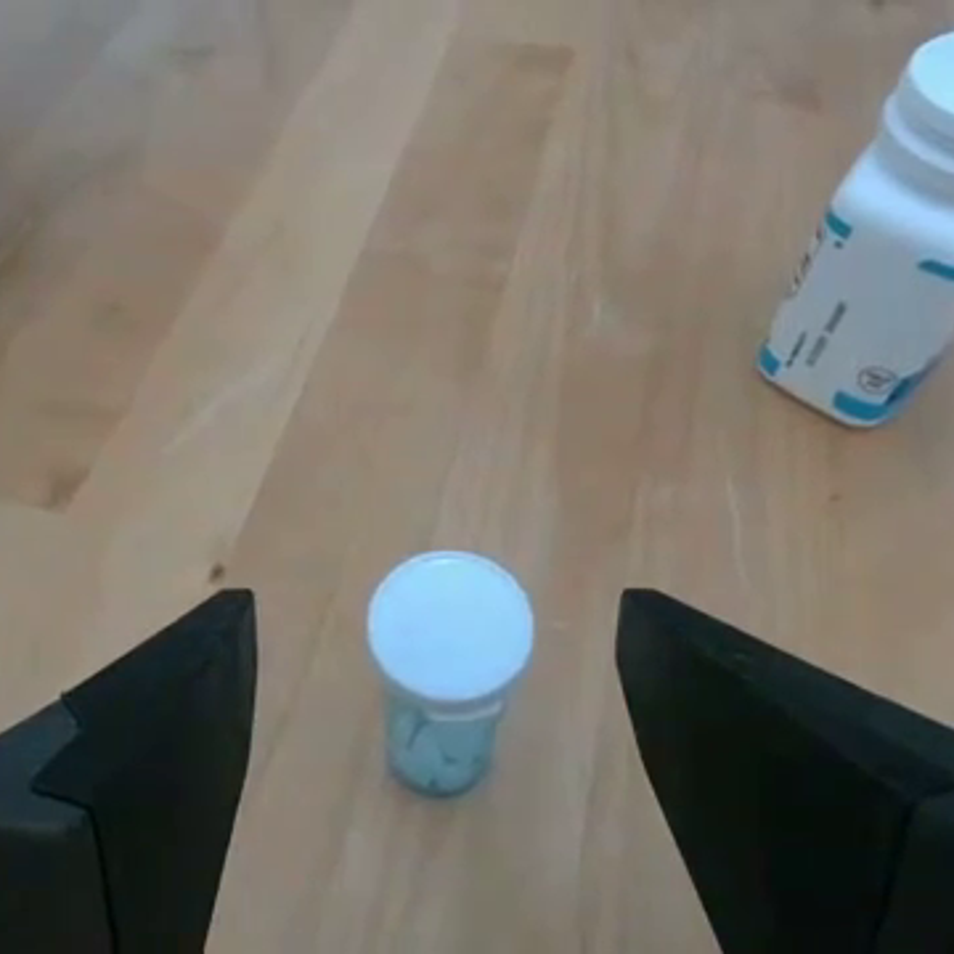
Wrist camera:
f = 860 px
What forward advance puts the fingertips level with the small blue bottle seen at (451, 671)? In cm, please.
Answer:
1.8 cm.
